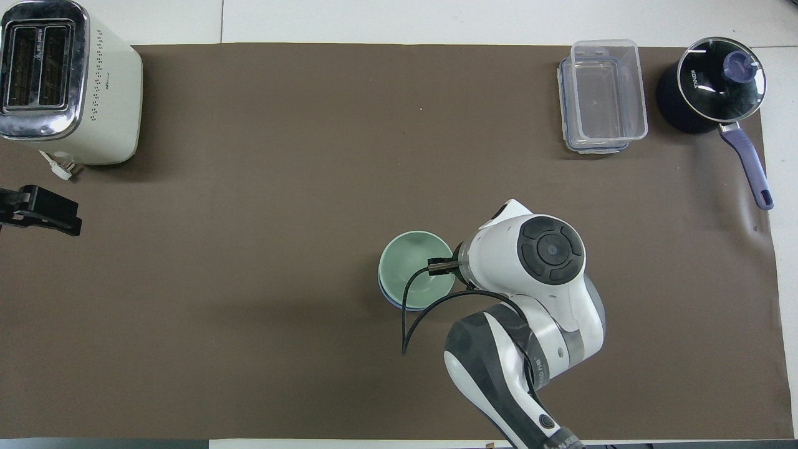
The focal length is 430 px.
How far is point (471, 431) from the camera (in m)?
0.813
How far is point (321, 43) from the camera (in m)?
0.899
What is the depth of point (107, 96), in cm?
76.7
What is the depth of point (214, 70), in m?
0.889
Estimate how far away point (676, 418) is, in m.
0.813
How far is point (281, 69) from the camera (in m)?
0.891
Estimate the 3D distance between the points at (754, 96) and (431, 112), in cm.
61.7
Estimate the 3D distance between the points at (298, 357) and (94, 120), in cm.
55.7
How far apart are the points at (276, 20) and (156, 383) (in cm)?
77.3
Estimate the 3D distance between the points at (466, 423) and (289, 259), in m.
0.466
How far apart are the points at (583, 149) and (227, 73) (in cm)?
75.1
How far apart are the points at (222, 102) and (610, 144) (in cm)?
80.3
